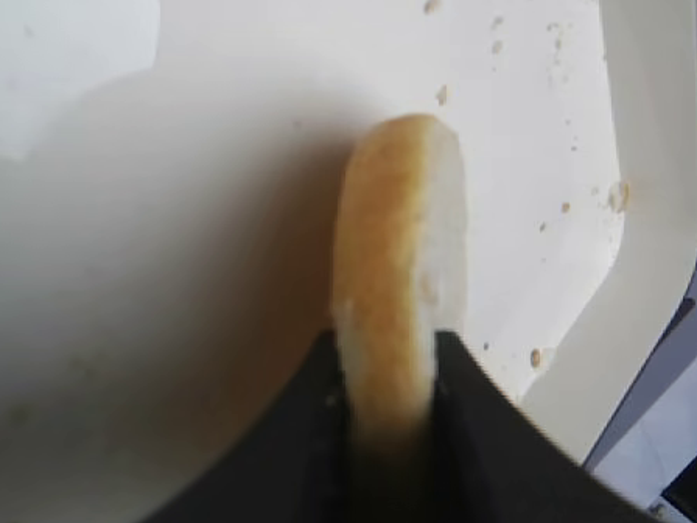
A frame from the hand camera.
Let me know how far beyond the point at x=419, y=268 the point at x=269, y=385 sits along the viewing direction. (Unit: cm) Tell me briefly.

The point at x=269, y=385 is 5.7 cm farther back.

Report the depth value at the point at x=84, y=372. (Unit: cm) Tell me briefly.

About 12.4 cm.

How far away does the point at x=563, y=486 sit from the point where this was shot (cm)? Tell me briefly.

The camera is 7.4 cm from the point at x=563, y=486.

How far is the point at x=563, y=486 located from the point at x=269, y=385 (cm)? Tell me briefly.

~8.9 cm

